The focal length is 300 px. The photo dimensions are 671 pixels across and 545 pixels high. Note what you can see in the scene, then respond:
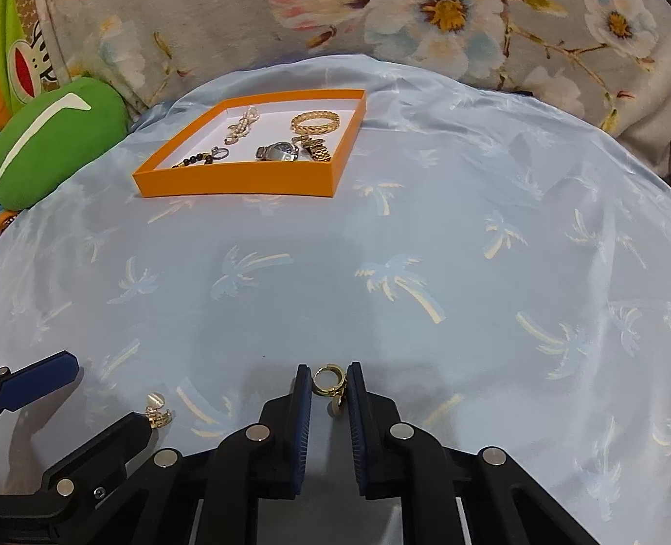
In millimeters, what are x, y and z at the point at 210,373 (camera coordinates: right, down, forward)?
(-59, 47, 127)

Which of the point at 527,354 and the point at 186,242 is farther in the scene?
the point at 186,242

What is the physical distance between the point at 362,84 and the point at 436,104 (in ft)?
0.329

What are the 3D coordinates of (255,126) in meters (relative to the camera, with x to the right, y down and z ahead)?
(-0.100, -0.189, 0.345)

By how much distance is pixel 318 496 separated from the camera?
0.089 m

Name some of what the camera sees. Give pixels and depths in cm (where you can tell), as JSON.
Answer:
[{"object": "gold ring", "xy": [327, 381]}, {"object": "gold bracelet", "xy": [315, 121]}, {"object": "pearl-and-gold earring", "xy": [158, 412], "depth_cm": 11.2}, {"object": "orange tray", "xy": [236, 181], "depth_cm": 23.1}, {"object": "green cushion", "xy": [56, 139]}, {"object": "watch", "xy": [280, 152], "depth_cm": 25.5}]

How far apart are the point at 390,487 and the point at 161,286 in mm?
172

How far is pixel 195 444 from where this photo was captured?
0.103m

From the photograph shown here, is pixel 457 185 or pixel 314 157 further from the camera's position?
pixel 314 157

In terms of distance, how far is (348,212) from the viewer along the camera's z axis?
21.1cm

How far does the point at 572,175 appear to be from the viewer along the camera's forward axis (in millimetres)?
233

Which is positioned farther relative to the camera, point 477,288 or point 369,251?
point 369,251

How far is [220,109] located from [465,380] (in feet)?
1.423

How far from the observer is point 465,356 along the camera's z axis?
0.129 meters

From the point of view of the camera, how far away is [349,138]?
0.260 metres

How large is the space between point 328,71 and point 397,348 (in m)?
0.378

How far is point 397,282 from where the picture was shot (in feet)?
0.535

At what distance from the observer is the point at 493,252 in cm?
17.8
